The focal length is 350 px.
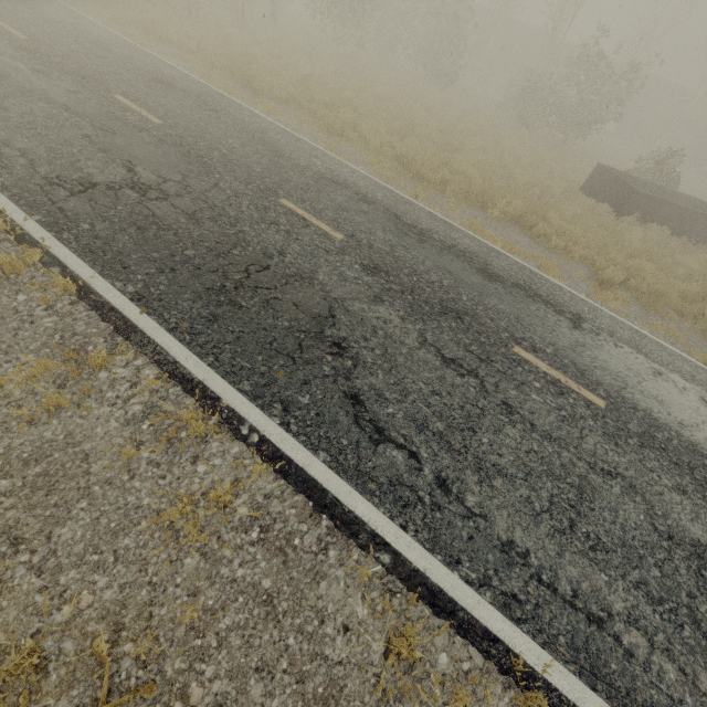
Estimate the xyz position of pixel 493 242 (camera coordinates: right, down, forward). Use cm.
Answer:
(344, -274, 871)

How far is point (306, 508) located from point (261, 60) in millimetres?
17165

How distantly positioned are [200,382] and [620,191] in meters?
16.8

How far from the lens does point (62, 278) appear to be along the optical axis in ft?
13.5

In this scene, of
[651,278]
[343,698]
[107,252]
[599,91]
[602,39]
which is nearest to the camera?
[343,698]

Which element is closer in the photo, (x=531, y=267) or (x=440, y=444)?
(x=440, y=444)

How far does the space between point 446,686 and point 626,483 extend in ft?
10.6

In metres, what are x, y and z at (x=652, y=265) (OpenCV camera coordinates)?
(8.37, -2.46, 9.90)

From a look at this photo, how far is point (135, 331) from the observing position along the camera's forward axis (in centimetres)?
399

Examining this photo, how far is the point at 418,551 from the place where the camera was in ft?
10.5

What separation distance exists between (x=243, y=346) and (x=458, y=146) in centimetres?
1449

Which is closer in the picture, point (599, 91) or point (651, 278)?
point (651, 278)

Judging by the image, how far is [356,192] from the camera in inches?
319

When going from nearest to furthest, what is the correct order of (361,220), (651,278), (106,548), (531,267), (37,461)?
(106,548), (37,461), (361,220), (531,267), (651,278)

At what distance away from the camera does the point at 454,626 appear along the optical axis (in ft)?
9.71

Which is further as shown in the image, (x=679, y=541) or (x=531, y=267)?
(x=531, y=267)

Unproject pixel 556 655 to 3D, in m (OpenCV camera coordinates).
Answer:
(1.68, 2.51, 2.94)

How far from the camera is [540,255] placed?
8977mm

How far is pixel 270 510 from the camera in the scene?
126 inches

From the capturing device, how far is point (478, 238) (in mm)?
8555

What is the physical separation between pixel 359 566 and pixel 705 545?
4088mm

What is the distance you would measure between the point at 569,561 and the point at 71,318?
5.86m

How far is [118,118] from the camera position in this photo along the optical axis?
23.5 feet
